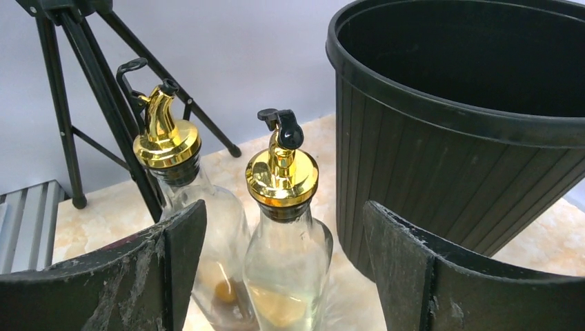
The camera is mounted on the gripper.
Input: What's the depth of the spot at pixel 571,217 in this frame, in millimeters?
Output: approx. 422 millimeters
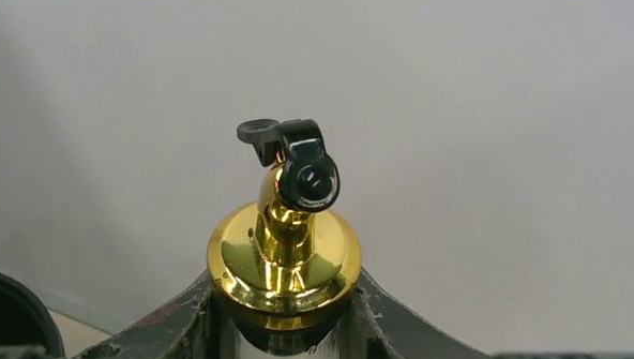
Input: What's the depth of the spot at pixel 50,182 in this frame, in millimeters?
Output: approx. 543 millimeters
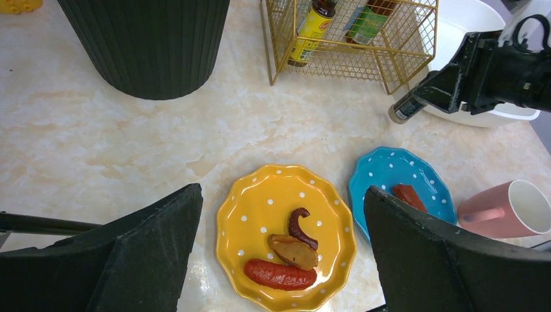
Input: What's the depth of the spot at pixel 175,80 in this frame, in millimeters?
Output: approx. 386 millimeters
